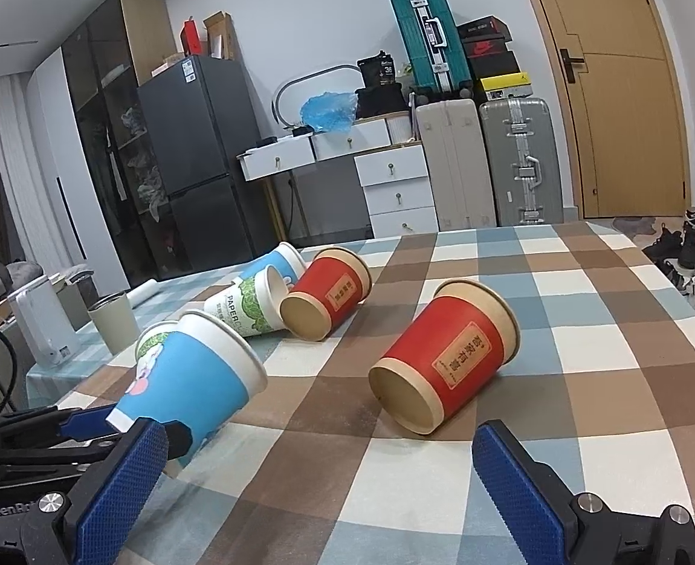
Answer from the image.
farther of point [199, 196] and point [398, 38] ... point [199, 196]
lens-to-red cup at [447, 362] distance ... 0.21 meters
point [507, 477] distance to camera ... 0.08 meters
